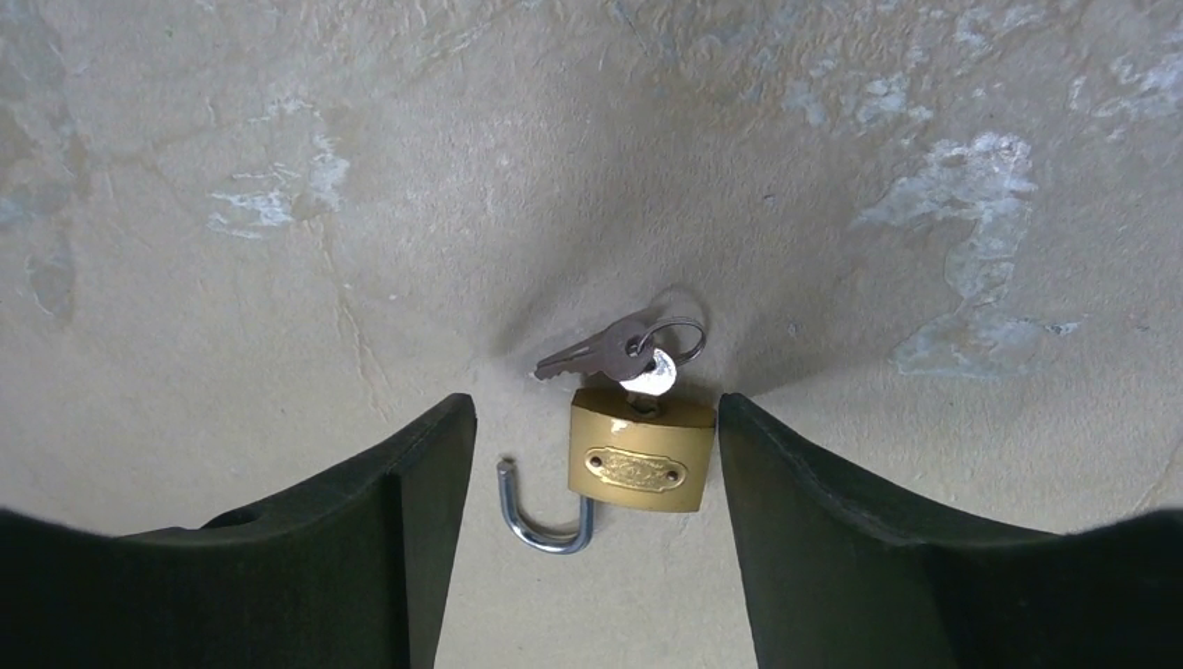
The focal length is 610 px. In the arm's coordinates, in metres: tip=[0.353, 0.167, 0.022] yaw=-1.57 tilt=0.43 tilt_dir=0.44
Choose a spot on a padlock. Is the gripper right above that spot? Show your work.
Padlock: at (642, 467)
Going straight down, the gripper lands at: (599, 396)
Offset right in the image ≈ 0.012 m
Offset up in the image ≈ -0.019 m
Image right, in the arm's axes = (cos(yaw), sin(yaw)) = (cos(-1.57), sin(-1.57)) = (0.001, -1.000)
Image up, in the arm's axes = (-sin(yaw), cos(yaw)) = (1.000, 0.001)
Move = offset right * image right + offset up * image up = 0.012 * (0.001, -1.000) + (-0.019) * (1.000, 0.001) = (-0.019, -0.012) m
Target = tip + move = (0.353, 0.167) + (-0.019, -0.012) = (0.334, 0.155) m
Distance to move = sqrt((-0.019)^2 + (-0.012)^2) = 0.022 m
Lined up (within 0.02 m)? 0.022 >= 0.02, so no
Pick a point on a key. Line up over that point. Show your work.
Key: at (654, 372)
Going straight down, the gripper lands at: (599, 396)
Offset right in the image ≈ 0.013 m
Offset up in the image ≈ 0.007 m
Image right, in the arm's axes = (cos(yaw), sin(yaw)) = (cos(-1.57), sin(-1.57)) = (0.001, -1.000)
Image up, in the arm's axes = (-sin(yaw), cos(yaw)) = (1.000, 0.001)
Move = offset right * image right + offset up * image up = 0.013 * (0.001, -1.000) + 0.007 * (1.000, 0.001) = (0.007, -0.013) m
Target = tip + move = (0.353, 0.167) + (0.007, -0.013) = (0.360, 0.154) m
Distance to move = sqrt(0.007^2 + (-0.013)^2) = 0.015 m
Already lined up (within 0.02 m)? 0.015 < 0.02, so yes
